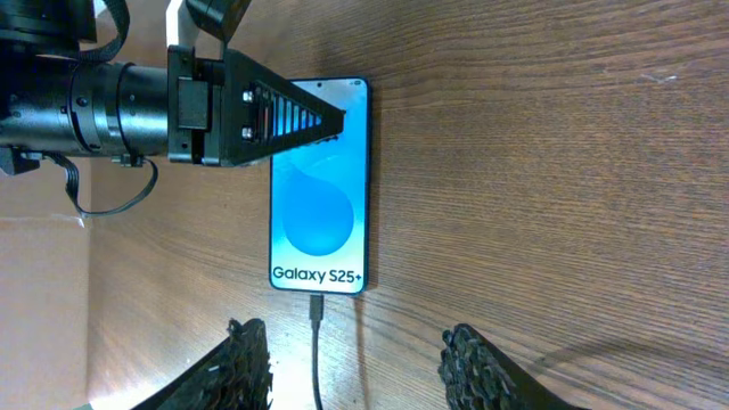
(1) Test item: indicate whether the phone is located left or right of the gripper.
(a) left (b) right
Solution: a
(2) In the approach direction, what's the distance between the fingertips and the phone?
(a) 193 mm (b) 127 mm (c) 294 mm (d) 83 mm
Solution: a
